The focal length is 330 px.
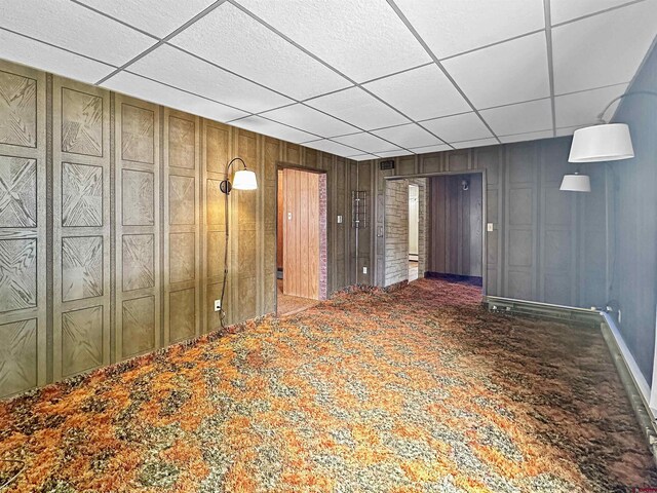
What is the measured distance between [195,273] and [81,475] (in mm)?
2128

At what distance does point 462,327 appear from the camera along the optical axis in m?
4.17

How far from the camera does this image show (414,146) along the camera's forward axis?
495cm

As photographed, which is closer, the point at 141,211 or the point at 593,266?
the point at 141,211

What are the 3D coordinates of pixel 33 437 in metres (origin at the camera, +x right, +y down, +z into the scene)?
(-1.82, 1.17, 2.01)

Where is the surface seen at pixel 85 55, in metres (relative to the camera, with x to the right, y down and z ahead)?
(-1.68, -1.32, 2.26)

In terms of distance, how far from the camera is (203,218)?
367 cm

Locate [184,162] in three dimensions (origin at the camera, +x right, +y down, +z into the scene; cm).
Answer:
(-154, -89, 347)

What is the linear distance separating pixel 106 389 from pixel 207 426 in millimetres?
1103

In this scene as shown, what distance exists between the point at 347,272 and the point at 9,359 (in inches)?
181

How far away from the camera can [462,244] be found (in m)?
7.80

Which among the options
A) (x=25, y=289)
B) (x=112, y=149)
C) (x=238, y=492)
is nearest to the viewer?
(x=238, y=492)

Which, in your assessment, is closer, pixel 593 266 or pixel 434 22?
pixel 434 22

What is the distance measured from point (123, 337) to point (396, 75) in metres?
3.31

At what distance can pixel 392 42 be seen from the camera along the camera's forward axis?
2088 mm

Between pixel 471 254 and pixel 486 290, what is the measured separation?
9.17 ft

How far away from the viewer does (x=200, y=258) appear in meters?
3.66

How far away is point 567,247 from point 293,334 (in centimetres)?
391

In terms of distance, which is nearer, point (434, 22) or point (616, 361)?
point (434, 22)

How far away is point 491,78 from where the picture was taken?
2607 millimetres

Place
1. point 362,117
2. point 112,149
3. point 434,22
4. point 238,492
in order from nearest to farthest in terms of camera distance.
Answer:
point 238,492
point 434,22
point 112,149
point 362,117

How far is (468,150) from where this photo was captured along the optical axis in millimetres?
5184

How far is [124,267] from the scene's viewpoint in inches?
119
